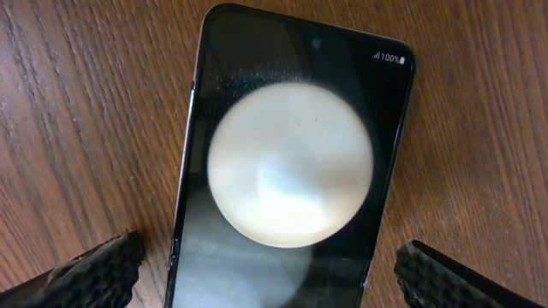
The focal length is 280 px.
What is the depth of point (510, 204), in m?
0.116
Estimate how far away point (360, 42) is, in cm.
9.3
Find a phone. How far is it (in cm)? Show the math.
Location: (265, 48)
Opposite edges: (183, 152), (388, 187)
Apparent span = √((388 − 183)² + (187 − 152)²) = 208 px
True span ≈ 7.3 cm
Depth = focal length × true span ÷ apparent span = 280 × 7.3 ÷ 208 = 9.8 cm
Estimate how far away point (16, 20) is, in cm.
8.6
